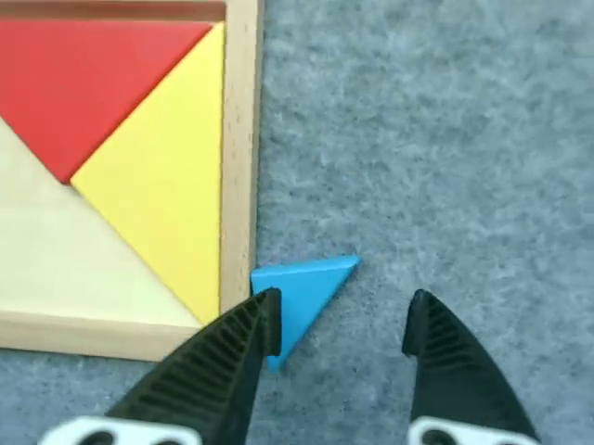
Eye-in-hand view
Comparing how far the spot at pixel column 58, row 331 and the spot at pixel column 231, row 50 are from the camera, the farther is the spot at pixel column 58, row 331.
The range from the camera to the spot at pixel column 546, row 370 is 5.2 in.
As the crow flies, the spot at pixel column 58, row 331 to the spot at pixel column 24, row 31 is 3.9 in.
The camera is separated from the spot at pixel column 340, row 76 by 5.0 in.
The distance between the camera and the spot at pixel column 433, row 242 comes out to 5.1 in.
